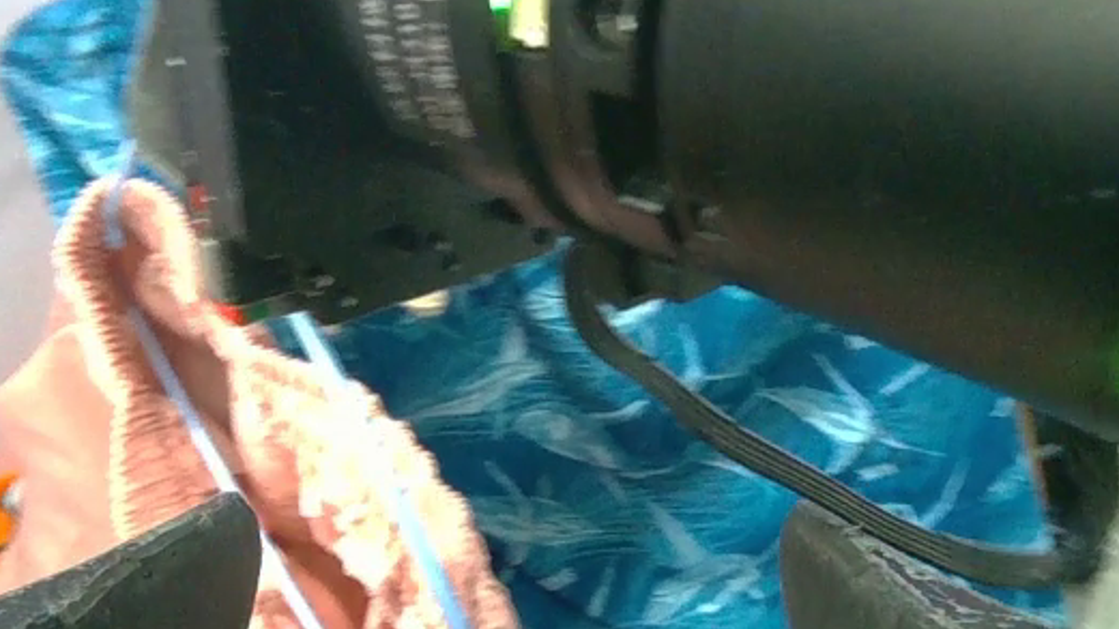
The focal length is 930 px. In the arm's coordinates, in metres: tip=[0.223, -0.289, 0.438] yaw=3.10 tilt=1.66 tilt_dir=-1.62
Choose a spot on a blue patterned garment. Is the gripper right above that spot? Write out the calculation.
Blue patterned garment: at (628, 524)
Spot straight below the gripper: (515, 516)
Gap right in the picture ~ 0.019 m
Gap up in the picture ~ 0.239 m
Picture right, in the arm's axes = (cos(yaw), sin(yaw)) = (cos(3.10), sin(3.10)) = (-0.999, 0.042)
Picture up, in the arm's axes = (-sin(yaw), cos(yaw)) = (-0.042, -0.999)
Move = gap right * picture right + gap up * picture up = 0.019 * (-0.999, 0.042) + 0.239 * (-0.042, -0.999) = (-0.029, -0.238) m
New position = tip + move = (0.223, -0.289) + (-0.029, -0.238) = (0.194, -0.527) m
Length of the move = sqrt((-0.029)**2 + (-0.238)**2) = 0.240 m
Lined up (within 0.02 m)? 0.240 >= 0.02, so no
